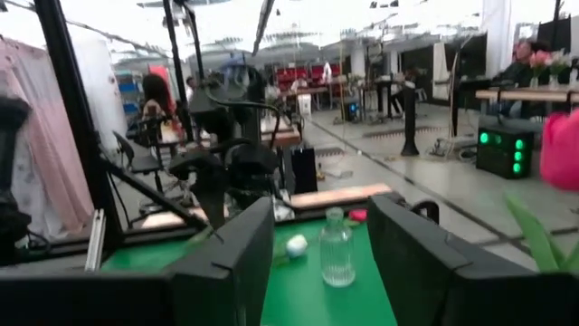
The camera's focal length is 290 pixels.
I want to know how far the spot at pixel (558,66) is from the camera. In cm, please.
267
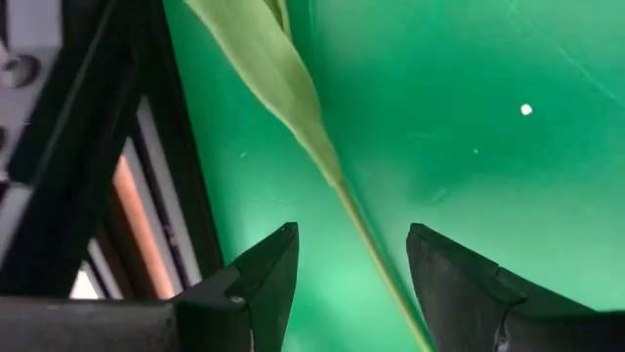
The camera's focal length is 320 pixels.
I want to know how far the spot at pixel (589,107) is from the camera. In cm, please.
9
